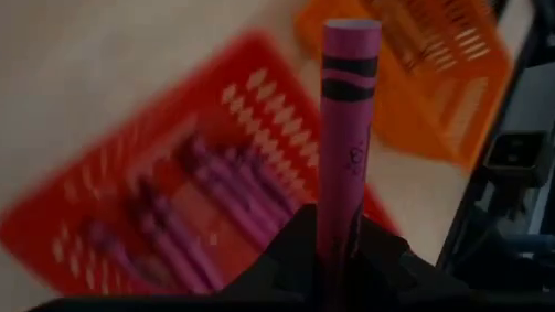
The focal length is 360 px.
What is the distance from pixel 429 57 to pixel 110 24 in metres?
0.237

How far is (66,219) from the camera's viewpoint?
15.8 cm

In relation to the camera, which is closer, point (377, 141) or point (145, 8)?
point (145, 8)

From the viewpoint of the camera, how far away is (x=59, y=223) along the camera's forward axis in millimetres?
156

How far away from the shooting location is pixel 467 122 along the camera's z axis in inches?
9.67

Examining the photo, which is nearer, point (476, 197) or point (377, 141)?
point (377, 141)

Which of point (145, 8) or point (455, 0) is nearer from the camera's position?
point (145, 8)

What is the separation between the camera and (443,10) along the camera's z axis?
256 mm

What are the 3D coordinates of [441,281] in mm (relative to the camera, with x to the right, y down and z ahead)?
(28, 21, 59)

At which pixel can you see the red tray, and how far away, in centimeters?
[73,229], 15.9 centimeters

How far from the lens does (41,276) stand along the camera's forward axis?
0.497 ft

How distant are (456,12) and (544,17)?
27.2 cm

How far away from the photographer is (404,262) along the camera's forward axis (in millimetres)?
65

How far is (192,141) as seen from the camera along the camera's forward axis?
0.188 metres

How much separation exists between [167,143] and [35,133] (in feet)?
0.178

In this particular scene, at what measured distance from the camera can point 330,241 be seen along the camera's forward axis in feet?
0.234

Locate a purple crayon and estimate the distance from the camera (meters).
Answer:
(348, 130), 0.061 meters

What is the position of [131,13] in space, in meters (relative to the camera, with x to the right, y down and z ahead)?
(-0.071, -0.070, 0.179)

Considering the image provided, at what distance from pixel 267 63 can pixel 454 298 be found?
152 millimetres
